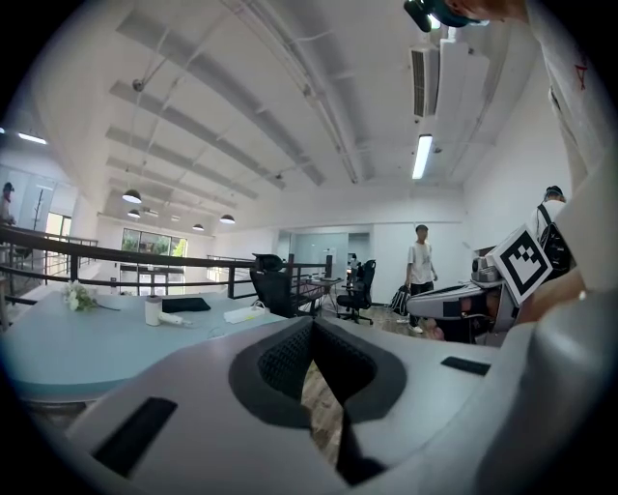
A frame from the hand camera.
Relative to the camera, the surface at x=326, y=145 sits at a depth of 9.5 feet.
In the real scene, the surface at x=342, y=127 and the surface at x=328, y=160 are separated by 4.4 feet, point to point.
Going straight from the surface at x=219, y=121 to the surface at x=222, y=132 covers 1.2 feet.
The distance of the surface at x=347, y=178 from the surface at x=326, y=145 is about 4.6 feet.
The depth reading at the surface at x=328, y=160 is 11.2 feet.
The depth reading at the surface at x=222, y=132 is 8.4 feet.
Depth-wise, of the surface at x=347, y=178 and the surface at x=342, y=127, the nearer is the surface at x=342, y=127.
